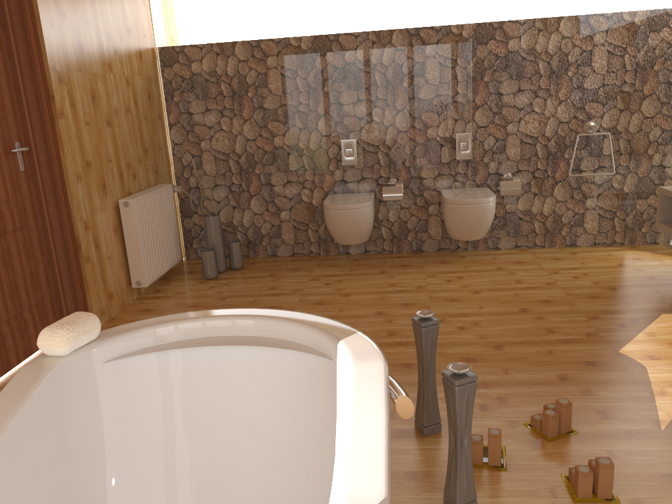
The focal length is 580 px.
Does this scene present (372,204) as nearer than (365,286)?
No

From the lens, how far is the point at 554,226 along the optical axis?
4538 millimetres

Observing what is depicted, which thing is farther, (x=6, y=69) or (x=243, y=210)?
(x=243, y=210)

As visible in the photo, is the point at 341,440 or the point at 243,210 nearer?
the point at 341,440

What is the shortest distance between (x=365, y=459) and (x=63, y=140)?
2.85 meters

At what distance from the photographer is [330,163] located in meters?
4.58

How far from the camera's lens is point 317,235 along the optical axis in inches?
187

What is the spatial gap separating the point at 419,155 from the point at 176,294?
2.09m

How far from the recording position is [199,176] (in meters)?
4.72

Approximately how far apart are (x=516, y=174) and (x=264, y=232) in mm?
2039

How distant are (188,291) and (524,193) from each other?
2.63 meters

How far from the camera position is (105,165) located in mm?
3671

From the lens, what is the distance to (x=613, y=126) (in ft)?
14.1

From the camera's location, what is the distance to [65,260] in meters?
3.32

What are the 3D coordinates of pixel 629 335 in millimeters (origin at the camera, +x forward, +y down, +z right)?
(2956, 422, 1488)

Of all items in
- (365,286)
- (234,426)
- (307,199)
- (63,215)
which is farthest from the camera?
(307,199)

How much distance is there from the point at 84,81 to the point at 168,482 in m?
2.70

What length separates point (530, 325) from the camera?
10.3 feet

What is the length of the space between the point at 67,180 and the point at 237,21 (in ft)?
6.21

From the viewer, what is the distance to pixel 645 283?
12.1ft

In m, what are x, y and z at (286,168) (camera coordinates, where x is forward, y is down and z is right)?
(4.63, -0.67, -0.39)

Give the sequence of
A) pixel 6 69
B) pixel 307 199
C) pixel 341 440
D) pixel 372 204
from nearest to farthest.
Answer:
pixel 341 440
pixel 6 69
pixel 372 204
pixel 307 199

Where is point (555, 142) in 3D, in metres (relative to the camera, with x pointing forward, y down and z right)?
(4.37, -0.82, 1.65)
